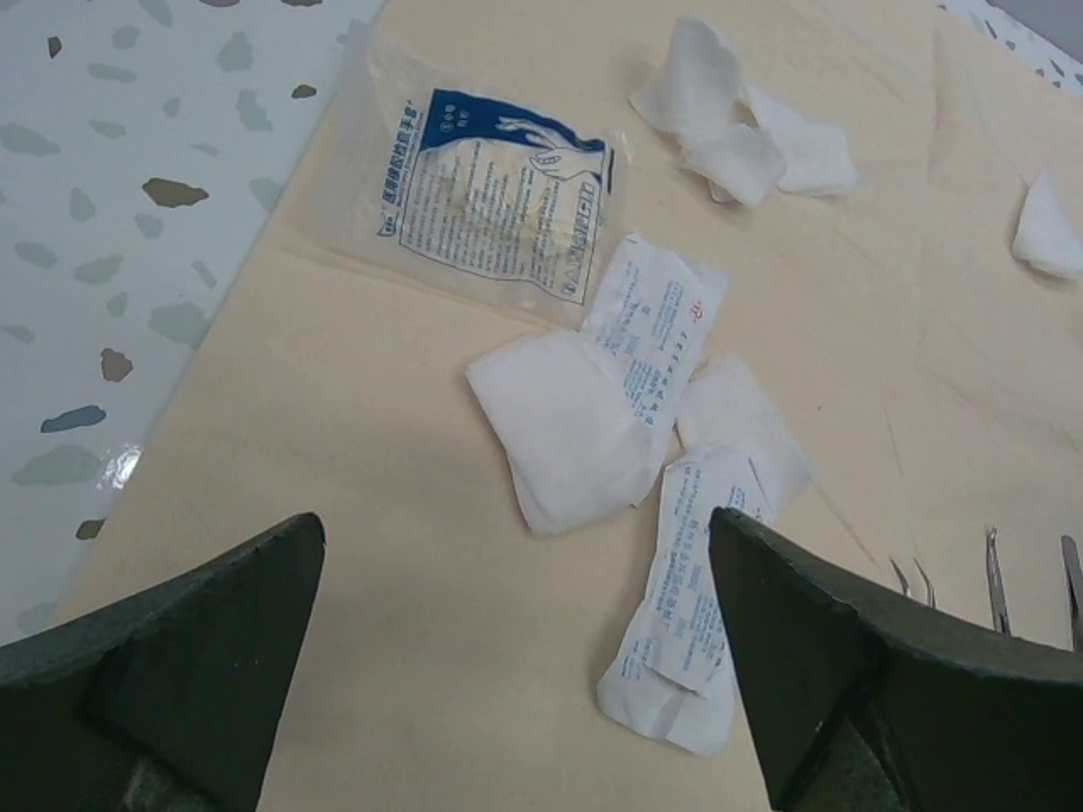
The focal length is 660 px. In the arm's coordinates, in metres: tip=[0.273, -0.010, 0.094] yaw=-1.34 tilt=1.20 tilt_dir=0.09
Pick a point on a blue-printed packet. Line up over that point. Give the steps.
Blue-printed packet: at (484, 195)
Going straight down, the gripper lands at: (438, 559)
Gap right in the image ≈ 0.007 m
Gap up in the image ≈ 0.140 m
Image right, in the arm's axes = (cos(yaw), sin(yaw)) = (cos(-1.34), sin(-1.34)) = (0.229, -0.973)
Image up, in the arm's axes = (-sin(yaw), cos(yaw)) = (0.973, 0.229)
Move = gap right × image right + gap up × image up = 0.007 × (0.229, -0.973) + 0.140 × (0.973, 0.229) = (0.138, 0.025) m
Goal = tip + move = (0.273, -0.010) + (0.138, 0.025) = (0.411, 0.015) m
Distance to move = √(0.138² + 0.025²) = 0.140 m
Already lined up (within 0.02 m)? 0.140 ≥ 0.02, so no
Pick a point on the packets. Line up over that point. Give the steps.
Packets: at (657, 325)
Going straight down, the gripper lands at: (438, 559)
Gap right in the image ≈ 0.084 m
Gap up in the image ≈ 0.097 m
Image right, in the arm's axes = (cos(yaw), sin(yaw)) = (cos(-1.34), sin(-1.34)) = (0.229, -0.973)
Image up, in the arm's axes = (-sin(yaw), cos(yaw)) = (0.973, 0.229)
Move = gap right × image right + gap up × image up = 0.084 × (0.229, -0.973) + 0.097 × (0.973, 0.229) = (0.114, -0.060) m
Goal = tip + move = (0.273, -0.010) + (0.114, -0.060) = (0.387, -0.070) m
Distance to move = √(0.114² + (-0.060)²) = 0.129 m
Already lined up (within 0.02 m)? 0.129 ≥ 0.02, so no
